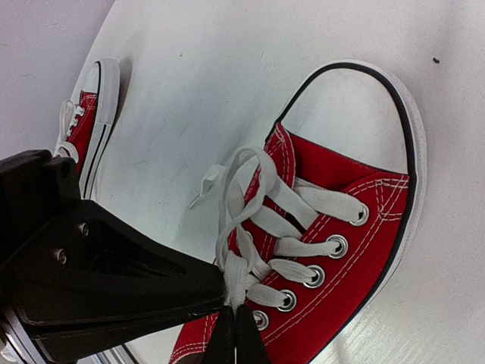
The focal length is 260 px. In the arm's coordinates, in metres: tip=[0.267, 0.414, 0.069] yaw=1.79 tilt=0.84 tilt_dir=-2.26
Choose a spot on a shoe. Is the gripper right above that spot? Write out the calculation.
Shoe: pixel (317, 234)
Going straight down, the gripper lands at: (242, 313)
Error right in the picture ≈ 0.022 m
Error up in the picture ≈ 0.031 m
Picture right, in the arm's axes = (cos(yaw), sin(yaw)) = (cos(1.79), sin(1.79)) = (-0.217, 0.976)
Picture up, in the arm's axes = (-sin(yaw), cos(yaw)) = (-0.976, -0.217)
Move = error right × picture right + error up × picture up = 0.022 × (-0.217, 0.976) + 0.031 × (-0.976, -0.217) = (-0.035, 0.015) m
Target = tip + move = (0.267, 0.414) + (-0.035, 0.015) = (0.232, 0.429) m
Length of the move = √((-0.035)² + 0.015²) = 0.038 m
Lined up (within 0.02 m)? 0.038 ≥ 0.02, so no
